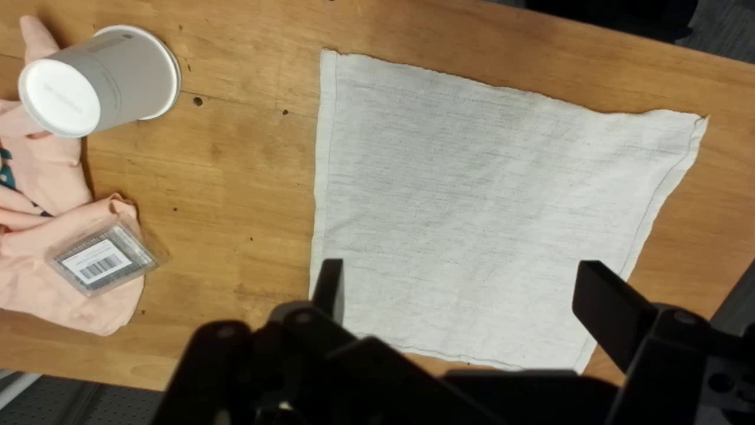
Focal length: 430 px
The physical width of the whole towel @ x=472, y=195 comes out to 40.9cm.
